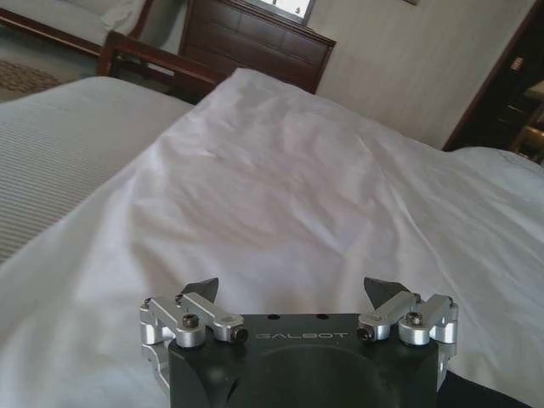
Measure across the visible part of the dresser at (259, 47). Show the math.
True size ~ 114.3 cm
Edges: (185, 18), (322, 72)
Size in pixels = sqrt((322 - 185)**2 + (72 - 18)**2) = 147 px
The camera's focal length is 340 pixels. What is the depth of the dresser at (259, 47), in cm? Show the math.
Distance = focal length * true size / size in pixels = 340 * 114.3 / 147 = 264.4 cm
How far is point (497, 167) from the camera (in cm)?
130.5
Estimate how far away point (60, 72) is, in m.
2.426
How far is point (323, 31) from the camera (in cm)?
300.8
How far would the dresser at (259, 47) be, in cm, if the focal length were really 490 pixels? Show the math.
Distance = focal length * true size / size in pixels = 490 * 114.3 / 147 = 381.0 cm
